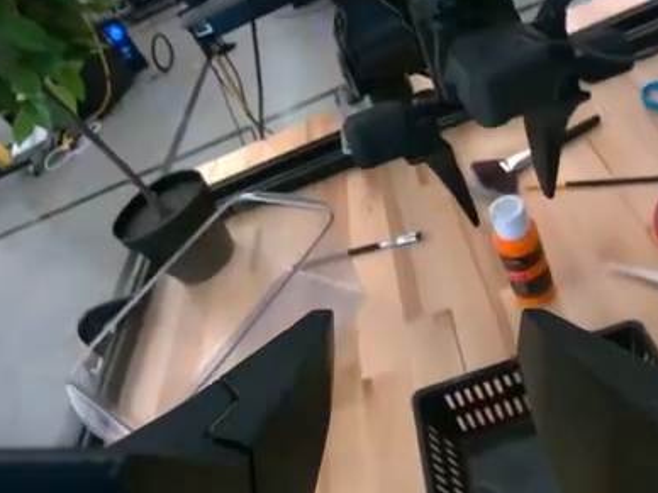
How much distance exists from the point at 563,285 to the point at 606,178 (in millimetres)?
132

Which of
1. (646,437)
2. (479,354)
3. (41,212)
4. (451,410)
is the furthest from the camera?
(41,212)

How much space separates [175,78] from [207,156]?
5.376ft

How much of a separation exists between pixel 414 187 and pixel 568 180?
0.171 metres

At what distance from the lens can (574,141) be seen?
0.549 meters

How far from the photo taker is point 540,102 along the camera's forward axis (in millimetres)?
282

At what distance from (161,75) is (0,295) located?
236.1 cm

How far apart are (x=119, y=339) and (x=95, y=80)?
4427mm

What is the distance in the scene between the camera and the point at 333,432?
1.448ft

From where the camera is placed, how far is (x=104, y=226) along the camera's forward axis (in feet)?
10.609

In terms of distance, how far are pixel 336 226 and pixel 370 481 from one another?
11.99 inches

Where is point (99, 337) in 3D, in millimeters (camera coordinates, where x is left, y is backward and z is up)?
(250, -629, -100)

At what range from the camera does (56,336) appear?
103.10 inches

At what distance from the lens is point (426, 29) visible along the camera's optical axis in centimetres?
32.5

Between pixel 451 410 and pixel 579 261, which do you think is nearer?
pixel 451 410

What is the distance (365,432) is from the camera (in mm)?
427

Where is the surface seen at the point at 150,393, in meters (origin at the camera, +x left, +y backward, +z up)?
(0.180, -0.579, -0.150)

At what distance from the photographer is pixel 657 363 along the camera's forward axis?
0.307 meters

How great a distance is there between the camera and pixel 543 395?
91 mm

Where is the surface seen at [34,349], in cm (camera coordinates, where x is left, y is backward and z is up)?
(132.1, -261.5, -46.7)

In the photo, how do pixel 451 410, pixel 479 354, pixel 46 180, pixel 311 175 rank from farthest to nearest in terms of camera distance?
pixel 46 180 > pixel 311 175 > pixel 479 354 > pixel 451 410

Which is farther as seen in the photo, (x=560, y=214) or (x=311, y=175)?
(x=311, y=175)

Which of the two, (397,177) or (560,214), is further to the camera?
(397,177)
